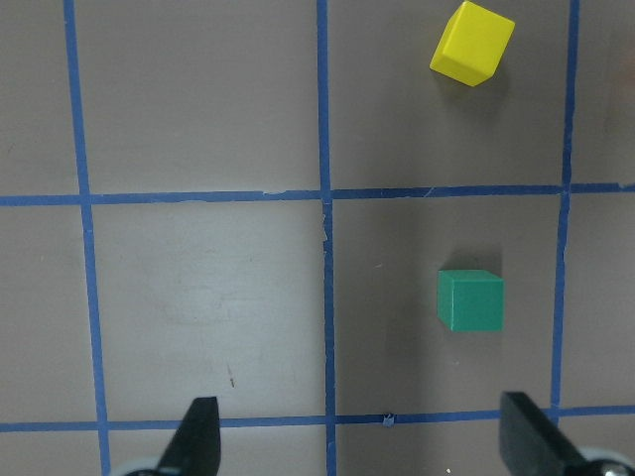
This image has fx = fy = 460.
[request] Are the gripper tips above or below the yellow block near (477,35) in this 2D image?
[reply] below
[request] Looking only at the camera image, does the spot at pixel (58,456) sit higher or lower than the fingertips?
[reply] lower
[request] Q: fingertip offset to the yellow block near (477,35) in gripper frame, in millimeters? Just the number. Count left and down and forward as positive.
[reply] [-122, -207, +254]
